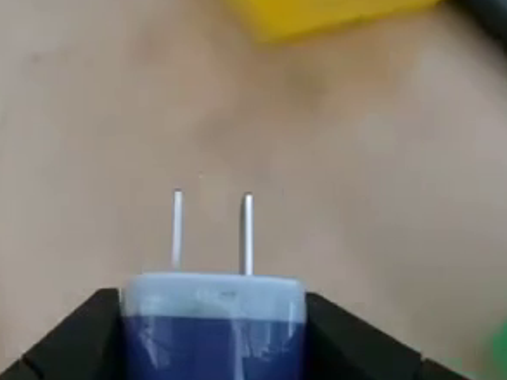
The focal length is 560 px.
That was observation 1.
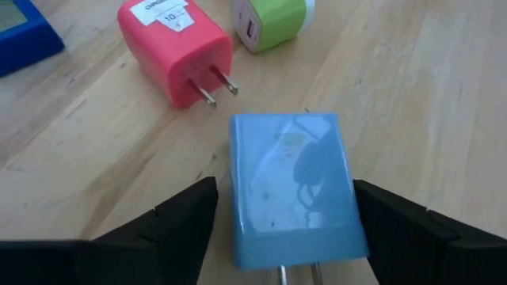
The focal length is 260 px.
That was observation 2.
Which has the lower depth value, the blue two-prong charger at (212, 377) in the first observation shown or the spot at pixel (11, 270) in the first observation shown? The blue two-prong charger at (212, 377) in the first observation shown.
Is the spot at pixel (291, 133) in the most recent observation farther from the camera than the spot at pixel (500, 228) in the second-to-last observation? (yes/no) No.
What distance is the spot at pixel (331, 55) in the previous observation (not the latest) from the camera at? 31.5 centimetres.
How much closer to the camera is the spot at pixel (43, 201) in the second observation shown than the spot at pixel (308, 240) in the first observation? 14.9 centimetres.
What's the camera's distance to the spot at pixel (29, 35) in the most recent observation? 11.1 centimetres.
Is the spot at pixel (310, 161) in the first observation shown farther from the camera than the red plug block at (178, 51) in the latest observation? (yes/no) Yes.
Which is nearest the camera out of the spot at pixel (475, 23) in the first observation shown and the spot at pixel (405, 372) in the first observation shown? The spot at pixel (405, 372) in the first observation shown.
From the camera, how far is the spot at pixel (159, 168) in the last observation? 10.6 centimetres.
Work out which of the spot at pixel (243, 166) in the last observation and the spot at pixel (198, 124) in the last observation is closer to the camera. The spot at pixel (243, 166) in the last observation.
